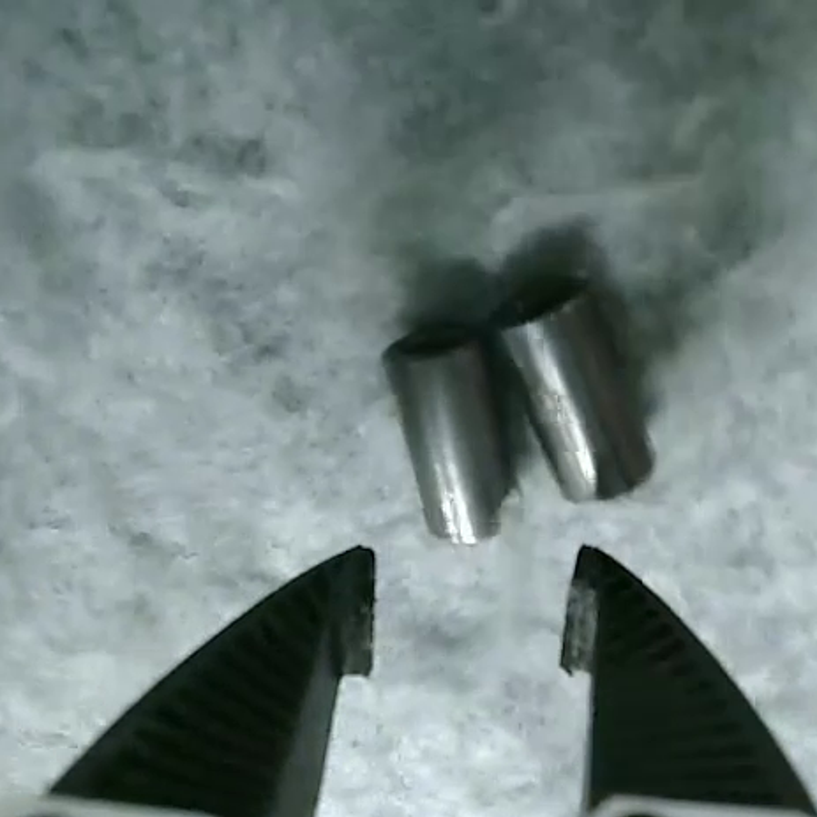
what depth is the grey metal sleeve at pixel [438, 369] at
(Unit: inches) A rough figure will do. approx. 5 in
